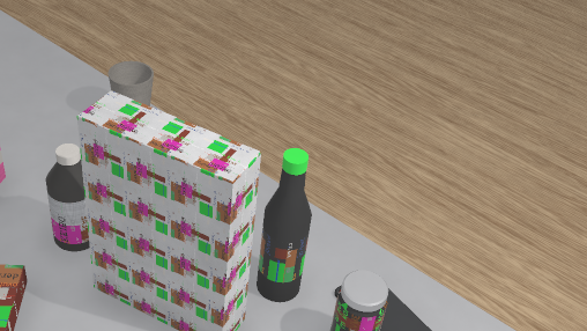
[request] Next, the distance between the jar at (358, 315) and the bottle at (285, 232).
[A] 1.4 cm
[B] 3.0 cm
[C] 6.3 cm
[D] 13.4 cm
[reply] [D]
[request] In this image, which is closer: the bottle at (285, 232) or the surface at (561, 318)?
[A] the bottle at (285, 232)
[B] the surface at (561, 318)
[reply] [A]
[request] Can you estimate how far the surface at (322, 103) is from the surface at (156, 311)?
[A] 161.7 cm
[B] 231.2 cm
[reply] [A]
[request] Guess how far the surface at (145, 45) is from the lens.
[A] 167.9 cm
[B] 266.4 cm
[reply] [B]
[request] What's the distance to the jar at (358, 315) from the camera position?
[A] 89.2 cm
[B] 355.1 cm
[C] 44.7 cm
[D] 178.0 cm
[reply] [A]
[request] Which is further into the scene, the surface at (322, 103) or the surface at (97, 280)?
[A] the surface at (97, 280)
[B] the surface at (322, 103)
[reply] [B]
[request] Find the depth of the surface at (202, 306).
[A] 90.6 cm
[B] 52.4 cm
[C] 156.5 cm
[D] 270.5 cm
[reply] [A]
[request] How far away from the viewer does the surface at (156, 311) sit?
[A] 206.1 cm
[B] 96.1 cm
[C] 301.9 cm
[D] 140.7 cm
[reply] [B]
